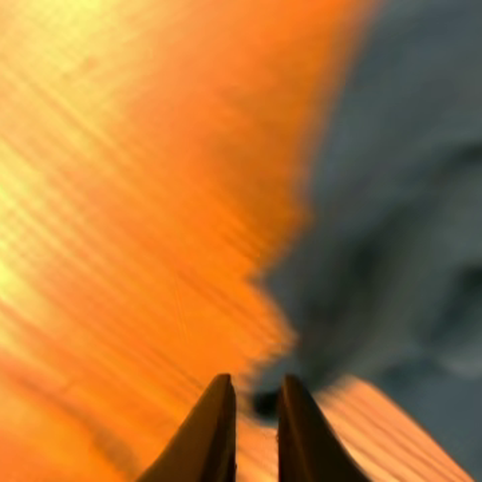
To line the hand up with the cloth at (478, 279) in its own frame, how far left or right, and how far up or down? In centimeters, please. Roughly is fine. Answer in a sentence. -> In the tool frame, pointing the fingers straight at the cloth at (478, 279) calls for a shift of 10 centimeters to the right and 3 centimeters down.
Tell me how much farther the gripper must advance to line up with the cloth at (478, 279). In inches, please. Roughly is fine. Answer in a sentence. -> In the pointing direction, the distance still to close between the jaws and the cloth at (478, 279) is 4 inches.
